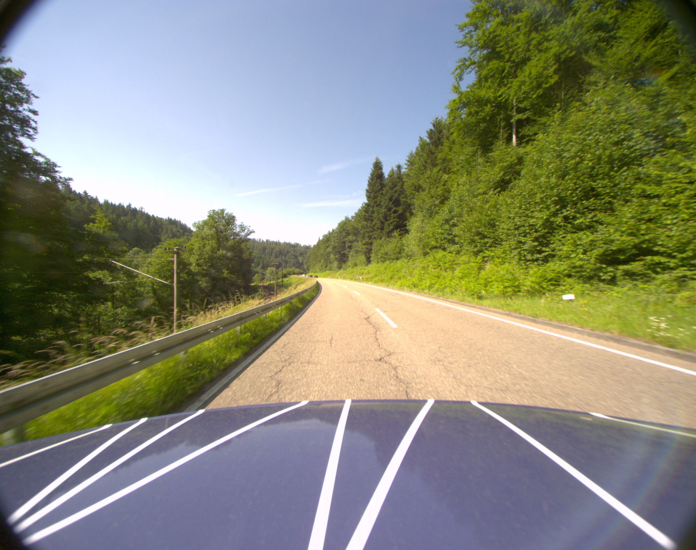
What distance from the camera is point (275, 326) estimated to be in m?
8.20

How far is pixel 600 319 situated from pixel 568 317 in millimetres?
604

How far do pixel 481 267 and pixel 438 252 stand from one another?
8529 mm

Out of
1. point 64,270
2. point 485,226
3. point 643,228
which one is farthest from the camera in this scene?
point 64,270

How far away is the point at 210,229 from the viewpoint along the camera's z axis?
76582 millimetres

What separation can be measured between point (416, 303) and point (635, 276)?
8016 mm

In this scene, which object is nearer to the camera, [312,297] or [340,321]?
[340,321]

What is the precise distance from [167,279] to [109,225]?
19184 millimetres

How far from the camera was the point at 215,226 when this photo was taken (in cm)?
7343

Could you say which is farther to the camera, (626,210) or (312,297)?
(312,297)

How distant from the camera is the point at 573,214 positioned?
33.9 feet

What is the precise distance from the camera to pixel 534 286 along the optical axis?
10.8 m

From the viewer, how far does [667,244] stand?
6.98m

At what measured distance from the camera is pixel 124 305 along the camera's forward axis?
37.8 meters

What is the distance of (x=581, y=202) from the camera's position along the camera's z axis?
10.8 m

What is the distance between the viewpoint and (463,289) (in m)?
13.9

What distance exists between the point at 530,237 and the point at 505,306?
483cm

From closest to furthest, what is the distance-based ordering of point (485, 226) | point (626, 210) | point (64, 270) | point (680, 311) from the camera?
1. point (680, 311)
2. point (626, 210)
3. point (485, 226)
4. point (64, 270)

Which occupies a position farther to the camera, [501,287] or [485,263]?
[485,263]

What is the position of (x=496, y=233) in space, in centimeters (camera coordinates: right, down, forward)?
(955, -285, 1583)

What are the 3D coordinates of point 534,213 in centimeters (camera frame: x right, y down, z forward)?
(917, -318, 1209)

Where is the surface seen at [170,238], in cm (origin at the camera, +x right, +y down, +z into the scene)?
(-5141, -1113, 7005)

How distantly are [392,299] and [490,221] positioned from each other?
8.18 metres
